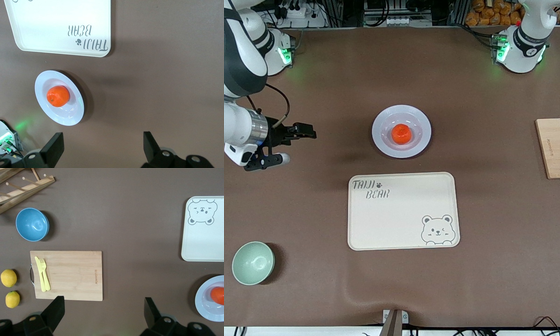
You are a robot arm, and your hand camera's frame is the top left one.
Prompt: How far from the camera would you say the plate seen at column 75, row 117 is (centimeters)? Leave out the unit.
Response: 48.8

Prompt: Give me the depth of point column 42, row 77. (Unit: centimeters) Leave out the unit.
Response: 47.3

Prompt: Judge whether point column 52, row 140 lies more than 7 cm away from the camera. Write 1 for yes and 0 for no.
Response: 1

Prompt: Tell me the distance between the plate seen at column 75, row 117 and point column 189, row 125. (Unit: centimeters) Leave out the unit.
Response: 36.4

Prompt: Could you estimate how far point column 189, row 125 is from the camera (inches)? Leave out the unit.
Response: 14.4

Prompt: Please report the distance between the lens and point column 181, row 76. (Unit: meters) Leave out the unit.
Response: 0.331

